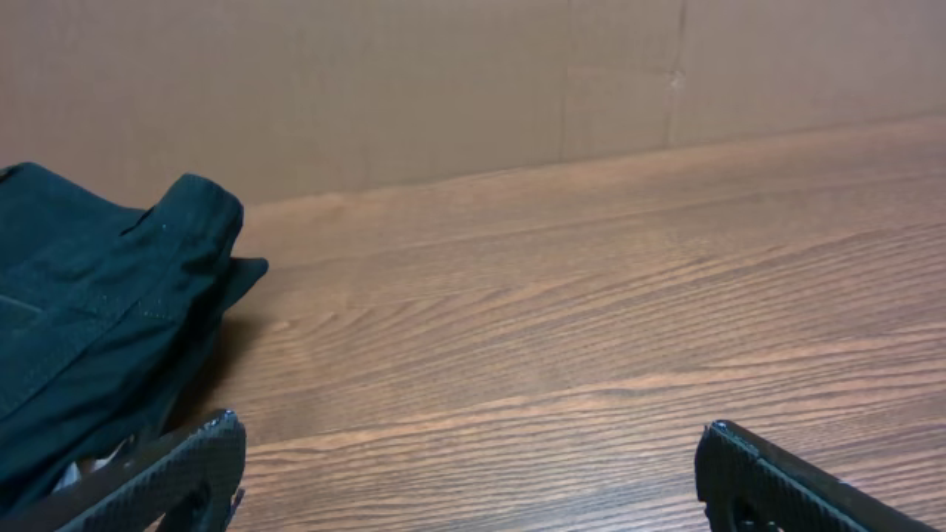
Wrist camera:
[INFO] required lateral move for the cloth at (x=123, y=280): Left.
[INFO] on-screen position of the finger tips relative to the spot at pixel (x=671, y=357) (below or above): Below.
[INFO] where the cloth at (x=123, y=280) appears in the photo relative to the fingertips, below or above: Above.
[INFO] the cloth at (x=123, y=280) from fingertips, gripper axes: Left: 19.1 cm, then down: 4.8 cm, then forward: 15.8 cm.
